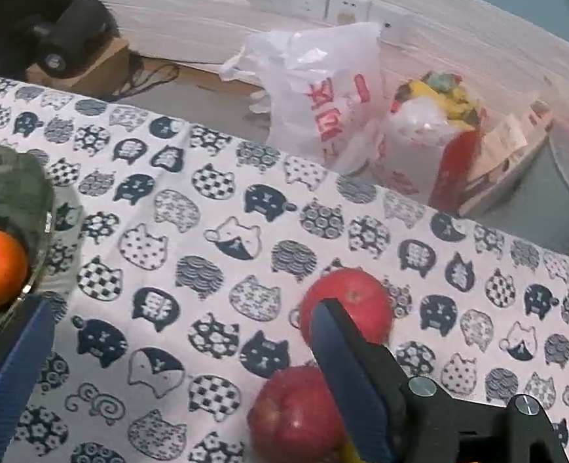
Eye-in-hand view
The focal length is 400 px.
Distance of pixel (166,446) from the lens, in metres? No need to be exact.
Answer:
0.26
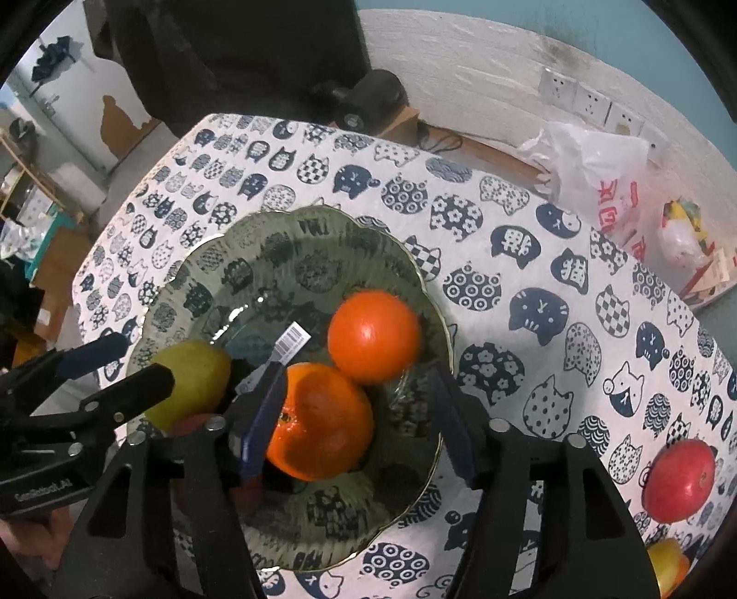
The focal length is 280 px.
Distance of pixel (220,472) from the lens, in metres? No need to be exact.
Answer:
0.06
